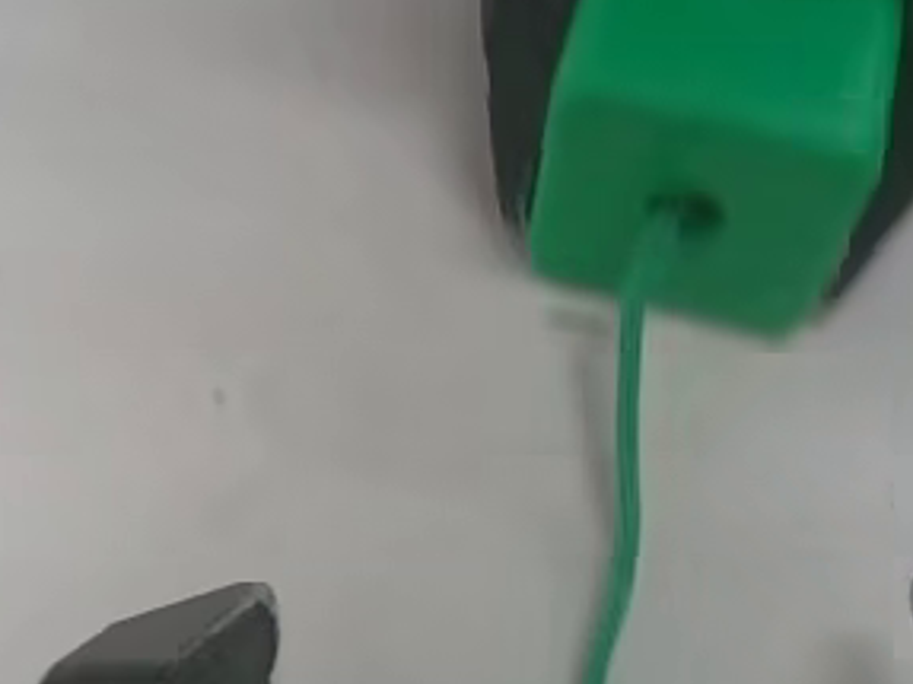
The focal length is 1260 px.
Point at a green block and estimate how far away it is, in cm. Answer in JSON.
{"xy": [723, 90], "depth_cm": 10.3}
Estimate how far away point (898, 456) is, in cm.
11.8
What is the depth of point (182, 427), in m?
0.11
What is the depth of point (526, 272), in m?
0.12
